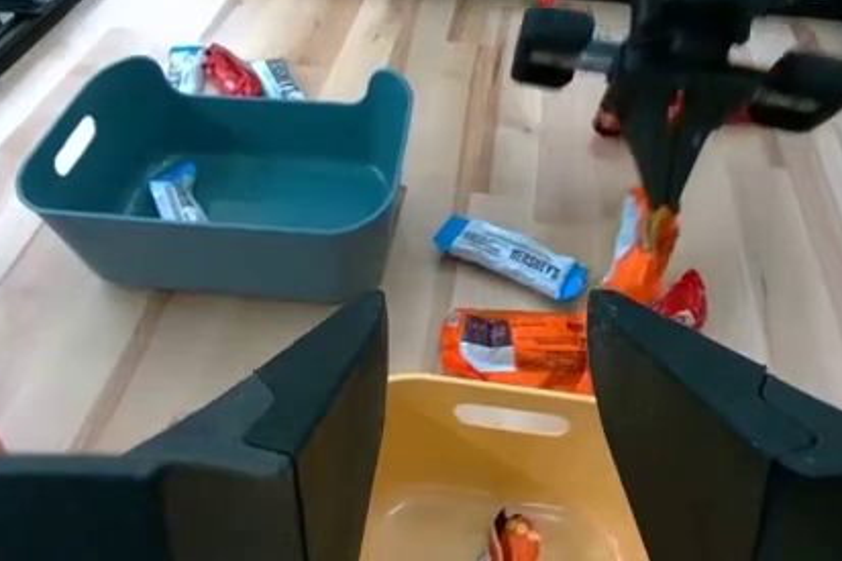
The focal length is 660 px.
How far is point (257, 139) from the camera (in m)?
0.454
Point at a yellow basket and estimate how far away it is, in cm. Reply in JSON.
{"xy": [494, 447], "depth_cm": 28.3}
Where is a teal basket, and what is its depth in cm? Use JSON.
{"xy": [294, 158], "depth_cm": 45.8}
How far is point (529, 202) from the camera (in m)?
0.444
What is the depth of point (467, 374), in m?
0.343
